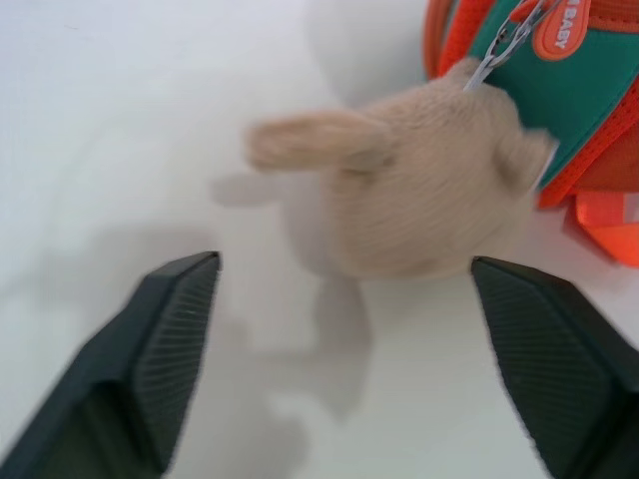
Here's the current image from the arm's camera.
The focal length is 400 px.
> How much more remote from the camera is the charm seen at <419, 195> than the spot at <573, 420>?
2.1 in
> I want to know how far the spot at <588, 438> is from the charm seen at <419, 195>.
2.9 in
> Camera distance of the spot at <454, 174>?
4.7 in
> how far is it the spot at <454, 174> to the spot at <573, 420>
2.9 in
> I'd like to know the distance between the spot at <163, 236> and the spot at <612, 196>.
7.6 in
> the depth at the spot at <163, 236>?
6.4 in
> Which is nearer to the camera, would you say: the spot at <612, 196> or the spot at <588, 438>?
the spot at <588, 438>
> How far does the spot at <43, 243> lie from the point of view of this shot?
6.3 in
